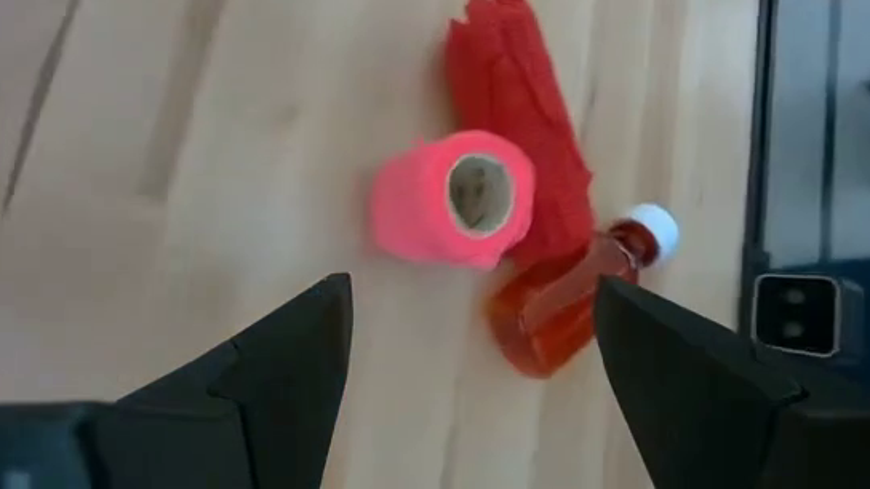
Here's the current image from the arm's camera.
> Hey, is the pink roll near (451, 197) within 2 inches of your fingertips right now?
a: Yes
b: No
b
